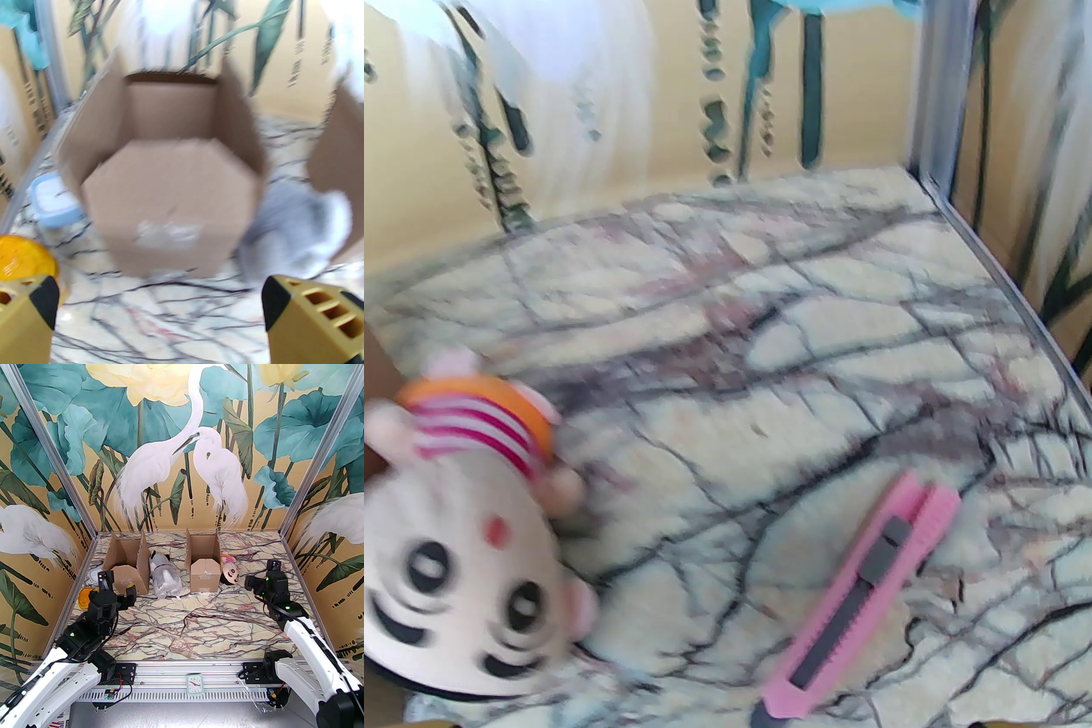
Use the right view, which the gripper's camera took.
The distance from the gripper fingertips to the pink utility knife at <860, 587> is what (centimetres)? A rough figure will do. 19 centimetres
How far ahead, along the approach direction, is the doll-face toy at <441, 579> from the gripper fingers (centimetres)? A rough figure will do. 9 centimetres
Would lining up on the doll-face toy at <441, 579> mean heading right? No
